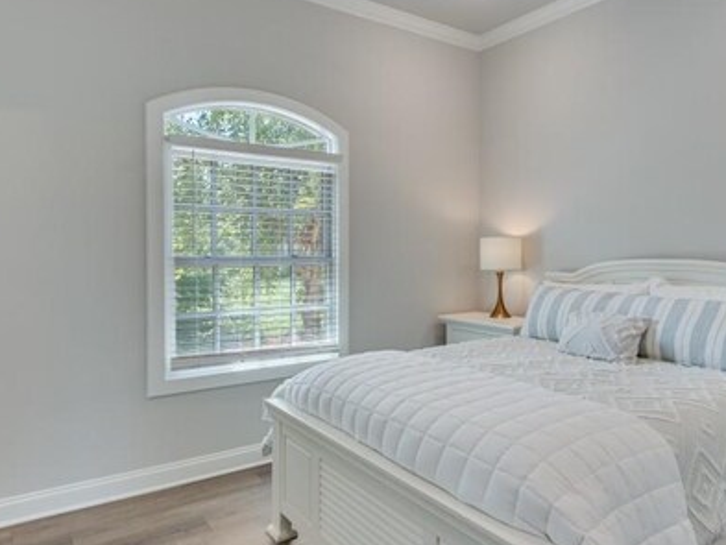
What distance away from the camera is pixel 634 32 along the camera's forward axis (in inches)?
136

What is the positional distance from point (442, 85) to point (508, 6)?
80cm

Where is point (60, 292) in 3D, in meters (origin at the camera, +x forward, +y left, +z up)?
(3.13, 1.58, -0.10)

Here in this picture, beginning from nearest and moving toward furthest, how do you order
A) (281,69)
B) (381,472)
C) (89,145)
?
1. (381,472)
2. (89,145)
3. (281,69)

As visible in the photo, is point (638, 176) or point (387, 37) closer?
point (638, 176)

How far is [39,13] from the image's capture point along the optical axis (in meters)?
3.03

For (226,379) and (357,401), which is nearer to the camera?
(357,401)

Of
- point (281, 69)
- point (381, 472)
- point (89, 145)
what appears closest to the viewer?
point (381, 472)

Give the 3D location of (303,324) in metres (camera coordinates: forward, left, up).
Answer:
(3.96, 0.39, -0.35)

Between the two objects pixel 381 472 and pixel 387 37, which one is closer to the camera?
pixel 381 472

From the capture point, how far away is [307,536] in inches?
97.9

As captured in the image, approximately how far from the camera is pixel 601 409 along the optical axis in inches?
71.1

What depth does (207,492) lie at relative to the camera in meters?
3.33

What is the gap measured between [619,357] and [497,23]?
2.93 m

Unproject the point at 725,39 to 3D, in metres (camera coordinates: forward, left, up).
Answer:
(2.97, -2.11, 1.36)

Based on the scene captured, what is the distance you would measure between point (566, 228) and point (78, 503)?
3.48m

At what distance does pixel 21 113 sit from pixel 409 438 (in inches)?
102

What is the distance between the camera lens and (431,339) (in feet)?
14.7

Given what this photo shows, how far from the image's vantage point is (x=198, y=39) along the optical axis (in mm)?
3451

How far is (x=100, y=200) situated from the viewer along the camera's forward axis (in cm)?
321

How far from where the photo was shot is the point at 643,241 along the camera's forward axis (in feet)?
11.3

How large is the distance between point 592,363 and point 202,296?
231cm

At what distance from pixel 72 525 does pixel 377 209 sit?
2.59m
